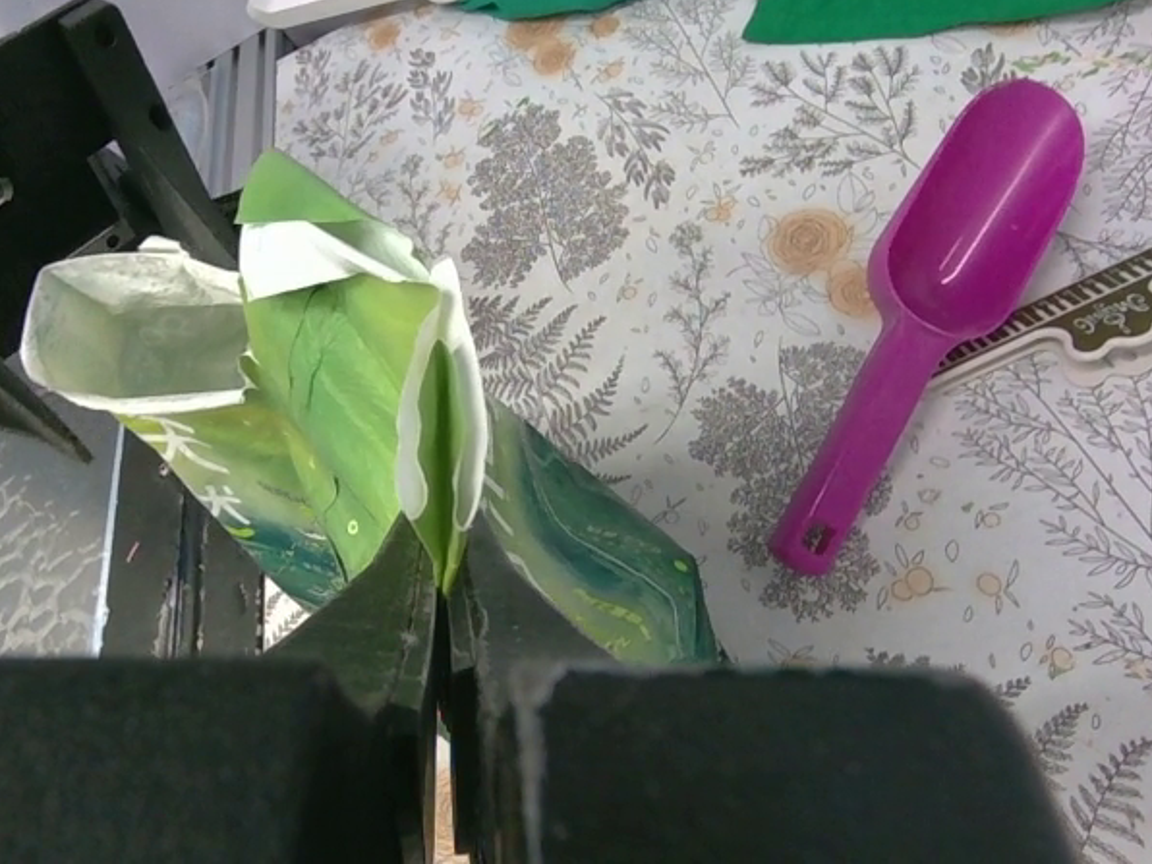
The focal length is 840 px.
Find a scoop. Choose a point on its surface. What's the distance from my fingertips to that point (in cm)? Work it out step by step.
Where the fingertips would meet: pixel (448, 512), depth ~ 14.9 cm
Scoop: pixel (959, 250), depth ~ 35.7 cm
Forward = object depth - fingertip depth = 35.7 - 14.9 = 20.8 cm
Right of the fingertips ~ 21.9 cm
Down from the fingertips ~ -8.7 cm
Total distance = sqrt(forward**2 + right**2 + down**2) = sqrt(20.8**2 + 21.9**2 + (-8.7)**2) = 31.4 cm
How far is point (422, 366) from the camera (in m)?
0.121
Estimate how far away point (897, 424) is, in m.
0.337
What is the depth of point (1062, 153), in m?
0.343
